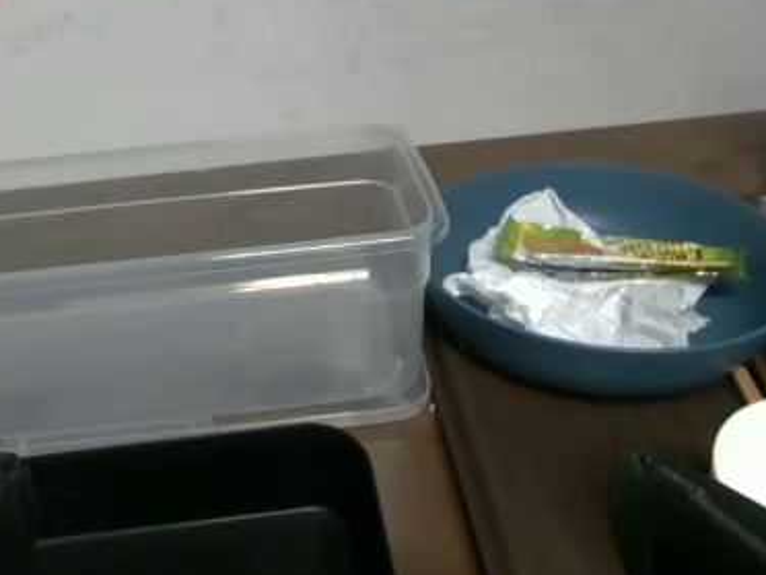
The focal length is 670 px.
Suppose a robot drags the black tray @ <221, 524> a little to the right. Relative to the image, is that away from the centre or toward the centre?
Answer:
Toward the centre.
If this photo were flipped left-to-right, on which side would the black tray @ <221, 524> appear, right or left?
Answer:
Right.
